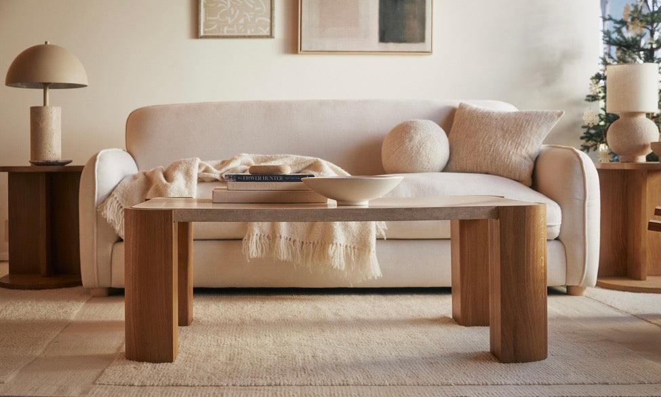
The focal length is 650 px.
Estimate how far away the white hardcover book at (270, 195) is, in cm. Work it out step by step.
Endpoints: (211, 197), (326, 197)
Real span ≈ 30.0 cm
Apparent span = 326 - 211 = 115 px
Depth = focal length · real span / apparent span = 650 · 30.0 / 115 = 169.6 cm
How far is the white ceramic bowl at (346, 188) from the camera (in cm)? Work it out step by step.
Endpoints: (302, 181), (403, 179)
Real span ≈ 24.9 cm
Apparent span = √((403 - 302)² + (181 - 179)²) = 101 px
Depth = focal length · real span / apparent span = 650 · 24.9 / 101 = 160.2 cm
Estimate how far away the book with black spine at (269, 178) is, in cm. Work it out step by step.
Endpoints: (224, 177), (314, 176)
Real span ≈ 23.7 cm
Apparent span = √((314 - 224)² + (177 - 176)²) = 90 px
Depth = focal length · real span / apparent span = 650 · 23.7 / 90 = 171.2 cm
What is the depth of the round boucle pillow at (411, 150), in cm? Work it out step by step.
Endpoints: (381, 146), (449, 146)
Real span ≈ 29.6 cm
Apparent span = 449 - 381 = 68 px
Depth = focal length · real span / apparent span = 650 · 29.6 / 68 = 282.9 cm
